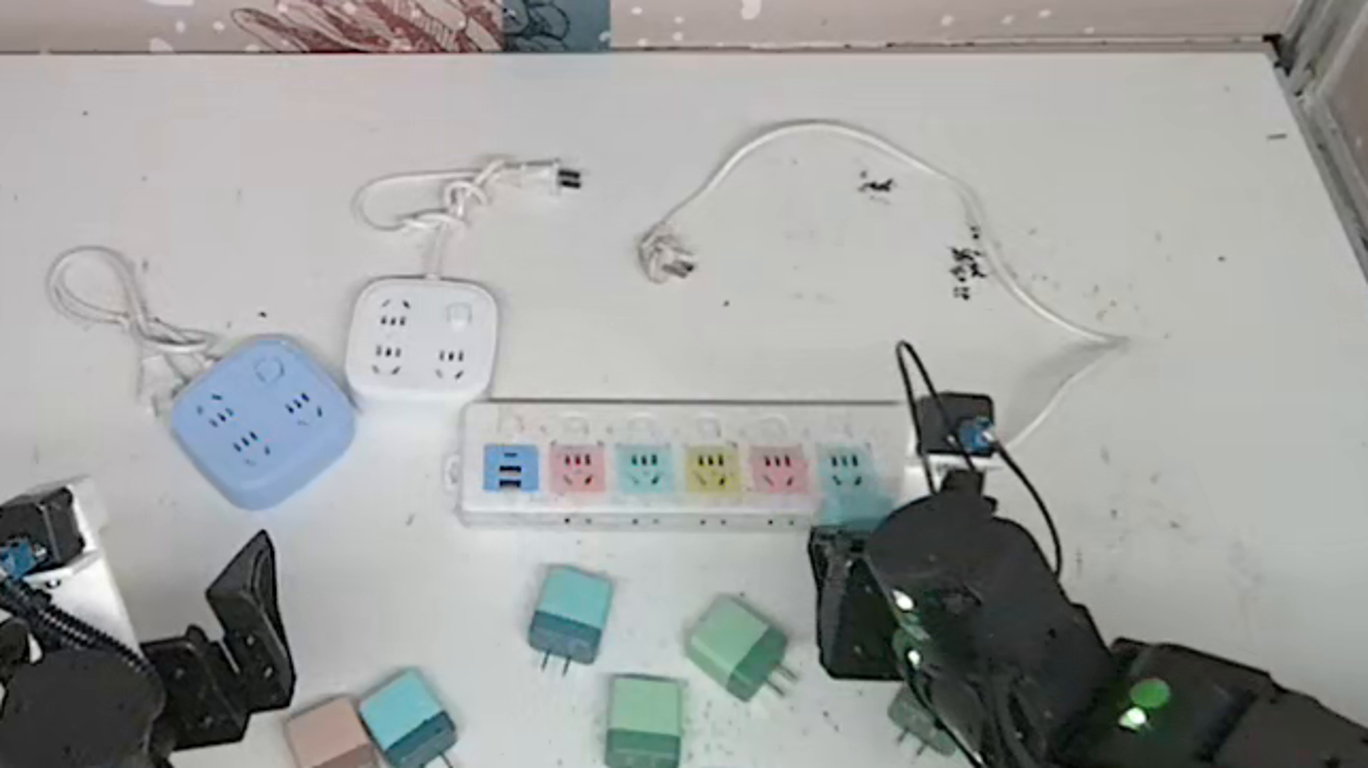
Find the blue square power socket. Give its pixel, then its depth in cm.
(269, 418), 100.1 cm
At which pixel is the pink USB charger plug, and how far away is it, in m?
(332, 754), 0.864 m
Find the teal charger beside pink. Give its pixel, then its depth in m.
(409, 722), 0.871 m
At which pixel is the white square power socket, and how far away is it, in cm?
(409, 335), 103.9 cm
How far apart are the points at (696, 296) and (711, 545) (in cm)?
19.1
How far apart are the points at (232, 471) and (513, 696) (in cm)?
22.5
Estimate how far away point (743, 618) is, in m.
0.920
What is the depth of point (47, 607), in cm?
65.4
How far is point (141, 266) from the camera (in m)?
1.114
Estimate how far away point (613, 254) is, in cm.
110.6
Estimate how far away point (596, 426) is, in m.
0.989
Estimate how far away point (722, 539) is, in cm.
96.1
